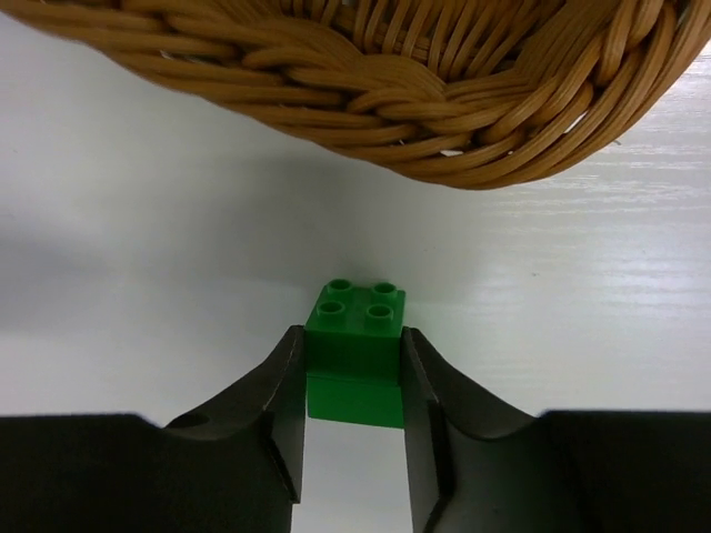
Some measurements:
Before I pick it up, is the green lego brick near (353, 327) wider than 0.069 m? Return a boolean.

false

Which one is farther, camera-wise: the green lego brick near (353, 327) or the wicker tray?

In this photo, of the green lego brick near (353, 327) and the wicker tray, the more distant one is the green lego brick.

